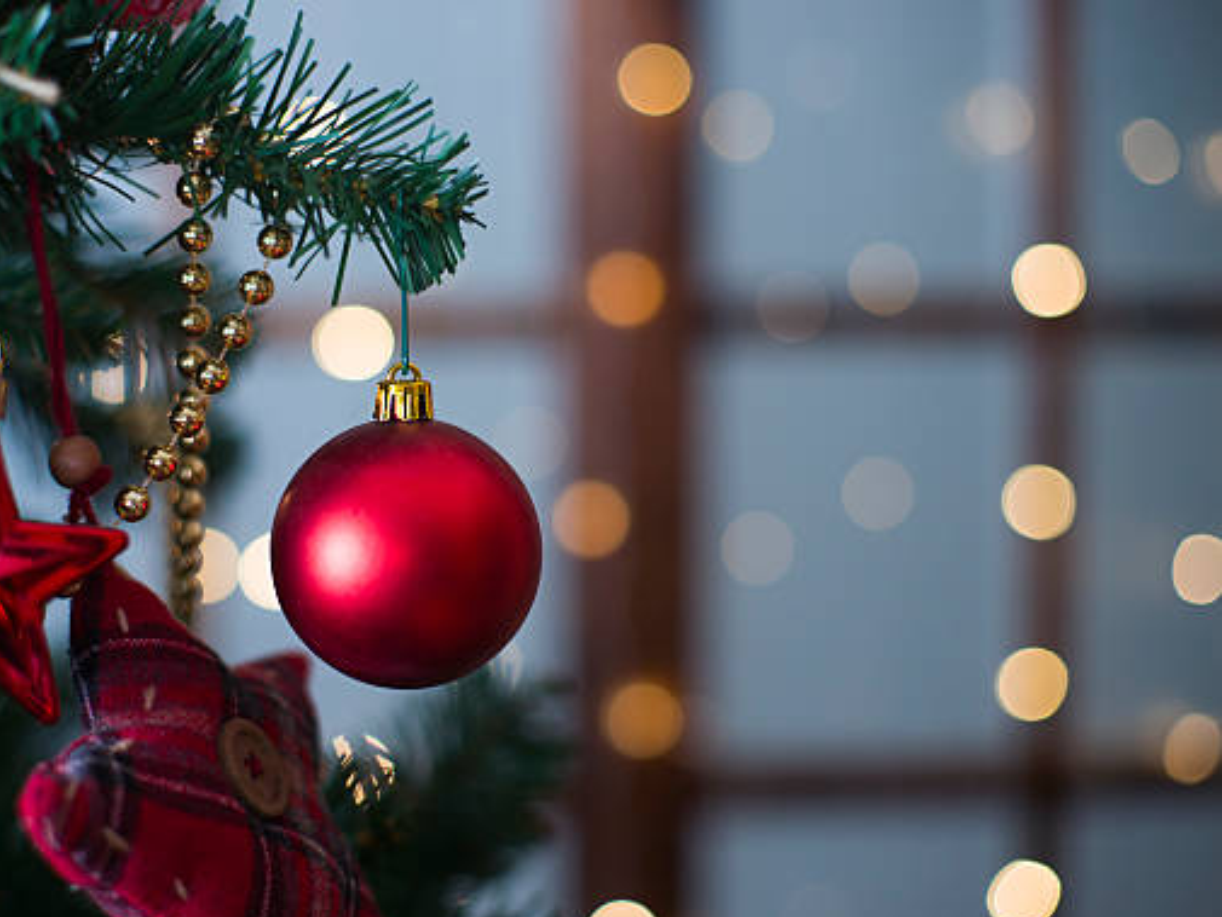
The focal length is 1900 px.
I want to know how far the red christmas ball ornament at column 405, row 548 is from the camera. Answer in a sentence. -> The estimated depth of the red christmas ball ornament at column 405, row 548 from the camera is 44.6 cm.
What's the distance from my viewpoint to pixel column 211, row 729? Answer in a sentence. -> The estimated depth of pixel column 211, row 729 from the camera is 44.5 cm.
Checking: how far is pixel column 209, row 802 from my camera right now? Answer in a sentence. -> Looking through the camera, pixel column 209, row 802 is about 42.8 cm away.
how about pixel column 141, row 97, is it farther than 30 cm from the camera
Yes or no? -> Yes.
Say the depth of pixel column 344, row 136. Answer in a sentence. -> The camera sees pixel column 344, row 136 at a depth of 46.4 cm.
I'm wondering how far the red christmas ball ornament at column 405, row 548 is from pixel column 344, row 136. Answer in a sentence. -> A string stretched from pixel column 344, row 136 to the red christmas ball ornament at column 405, row 548 would measure 10.3 cm.
